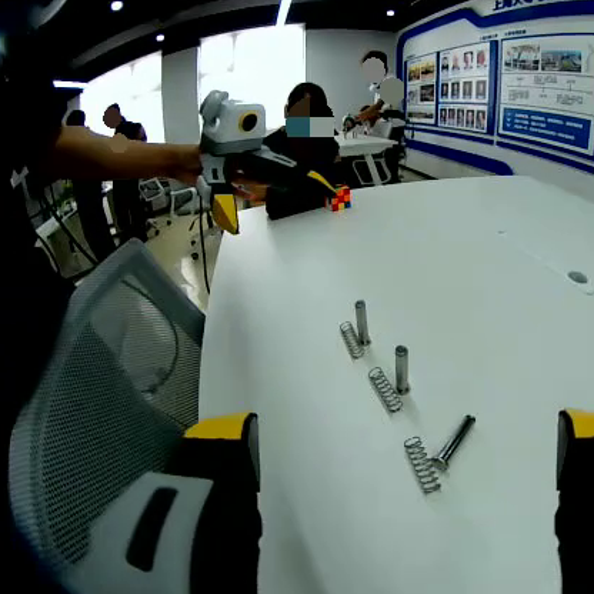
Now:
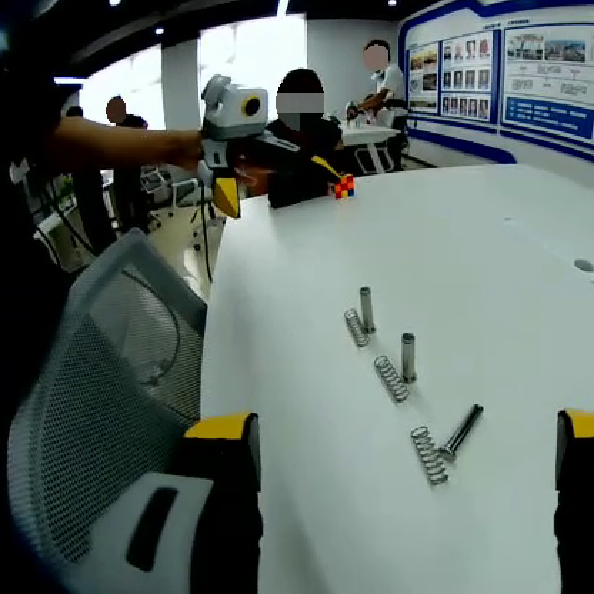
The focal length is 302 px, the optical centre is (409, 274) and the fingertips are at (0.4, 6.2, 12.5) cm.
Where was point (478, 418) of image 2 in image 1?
[470, 429]
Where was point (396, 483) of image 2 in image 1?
[389, 491]
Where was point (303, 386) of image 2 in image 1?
[299, 396]
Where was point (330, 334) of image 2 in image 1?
[326, 346]
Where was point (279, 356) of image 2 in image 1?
[276, 366]
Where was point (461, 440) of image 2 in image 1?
[454, 450]
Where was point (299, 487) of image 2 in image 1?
[299, 500]
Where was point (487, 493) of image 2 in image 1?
[480, 501]
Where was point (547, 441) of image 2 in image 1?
[540, 449]
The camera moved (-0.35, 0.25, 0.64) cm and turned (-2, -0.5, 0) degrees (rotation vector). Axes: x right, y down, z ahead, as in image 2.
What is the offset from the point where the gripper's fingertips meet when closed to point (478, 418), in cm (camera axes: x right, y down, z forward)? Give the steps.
Match in image 1: (470, 429)
Lens distortion: too large to triangulate
Estimated depth ≈ 24.4 cm
Right of the camera ≈ 6.2 cm
Down from the camera ≈ 12.9 cm
From the fingertips = (right, down, depth) - fingertips = (6.2, 12.9, 24.4) - (0.4, 6.2, 12.5) = (5.8, 6.7, 11.9) cm
Between the fingers? no
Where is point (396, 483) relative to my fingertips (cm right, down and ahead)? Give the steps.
Match in image 1: (389, 491)
Lens distortion: too large to triangulate
Estimated depth ≈ 19.3 cm
Right of the camera ≈ -1.0 cm
Down from the camera ≈ 16.1 cm
From the fingertips = (right, down, depth) - fingertips = (-1.0, 16.1, 19.3) - (0.4, 6.2, 12.5) = (-1.4, 9.9, 6.8) cm
Between the fingers? no
